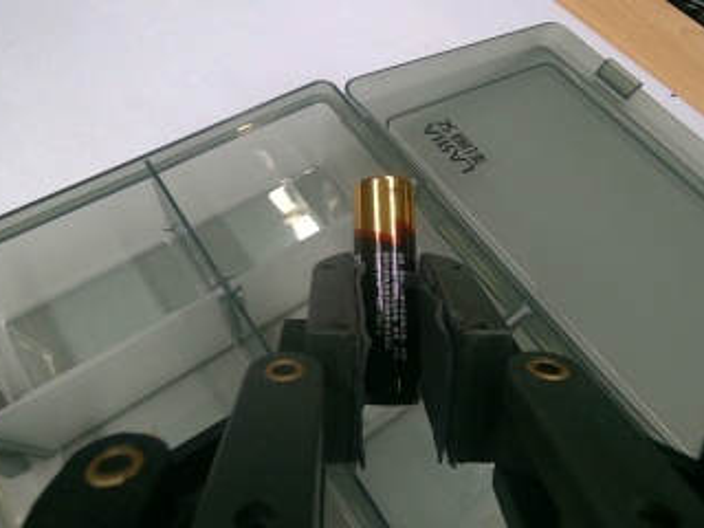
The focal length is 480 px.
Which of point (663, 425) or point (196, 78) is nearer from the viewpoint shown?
point (663, 425)

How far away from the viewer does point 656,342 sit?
17.3 centimetres

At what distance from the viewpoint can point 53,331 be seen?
152 millimetres

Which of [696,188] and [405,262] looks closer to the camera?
[405,262]

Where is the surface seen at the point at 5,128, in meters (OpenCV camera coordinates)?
(-0.138, -0.054, 0.186)

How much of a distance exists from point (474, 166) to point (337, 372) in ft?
0.433

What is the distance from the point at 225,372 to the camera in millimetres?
152

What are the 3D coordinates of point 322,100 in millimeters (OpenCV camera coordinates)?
(-10, -55, 160)

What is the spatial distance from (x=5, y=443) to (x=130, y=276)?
0.066 metres

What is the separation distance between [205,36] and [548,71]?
6.36 inches

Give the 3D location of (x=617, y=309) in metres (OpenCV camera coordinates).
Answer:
(0.097, 0.017, 0.177)

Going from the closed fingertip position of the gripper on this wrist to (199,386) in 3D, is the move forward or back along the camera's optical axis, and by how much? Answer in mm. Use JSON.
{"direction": "forward", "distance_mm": 37}

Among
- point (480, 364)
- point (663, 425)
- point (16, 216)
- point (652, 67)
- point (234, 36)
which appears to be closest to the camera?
point (480, 364)

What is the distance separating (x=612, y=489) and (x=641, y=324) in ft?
0.491

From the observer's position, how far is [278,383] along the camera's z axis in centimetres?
6.6

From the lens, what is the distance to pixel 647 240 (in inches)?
7.60

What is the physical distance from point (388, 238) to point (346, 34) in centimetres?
17.4

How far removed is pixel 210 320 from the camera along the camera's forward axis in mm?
129

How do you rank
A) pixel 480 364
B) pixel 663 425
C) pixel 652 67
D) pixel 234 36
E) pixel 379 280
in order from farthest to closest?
pixel 652 67
pixel 234 36
pixel 663 425
pixel 379 280
pixel 480 364

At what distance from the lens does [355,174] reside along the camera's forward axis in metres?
0.185

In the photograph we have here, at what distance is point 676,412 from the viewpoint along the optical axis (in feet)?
0.531

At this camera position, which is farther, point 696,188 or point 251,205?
point 696,188

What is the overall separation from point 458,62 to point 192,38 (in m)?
0.122

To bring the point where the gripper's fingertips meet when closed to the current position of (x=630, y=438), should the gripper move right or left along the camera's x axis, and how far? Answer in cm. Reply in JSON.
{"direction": "right", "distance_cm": 2.5}

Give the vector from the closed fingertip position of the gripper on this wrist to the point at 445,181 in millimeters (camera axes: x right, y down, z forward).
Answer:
(27, -37, 63)

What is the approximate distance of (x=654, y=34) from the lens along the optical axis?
0.950 ft

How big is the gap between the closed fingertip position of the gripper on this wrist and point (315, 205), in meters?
0.082
